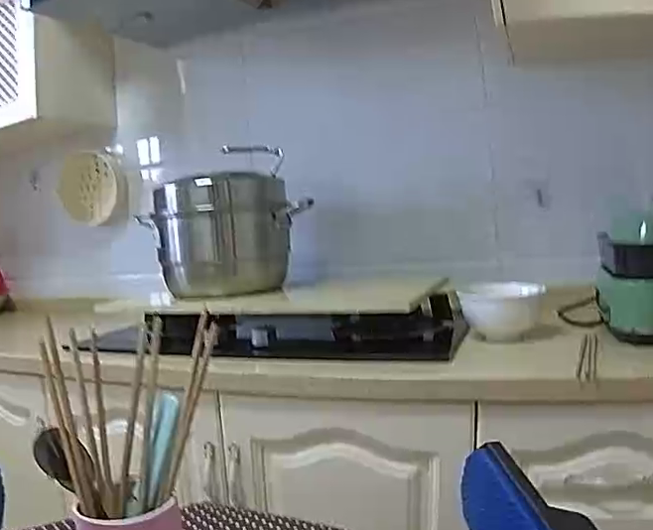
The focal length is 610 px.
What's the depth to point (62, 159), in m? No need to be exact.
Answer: 1.75 m
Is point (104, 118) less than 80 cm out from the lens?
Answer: No
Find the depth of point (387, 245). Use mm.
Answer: 1430 mm
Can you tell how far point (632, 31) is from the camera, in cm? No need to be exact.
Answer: 99 cm
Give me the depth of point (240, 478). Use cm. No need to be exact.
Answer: 96 cm
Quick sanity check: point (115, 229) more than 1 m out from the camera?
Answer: Yes
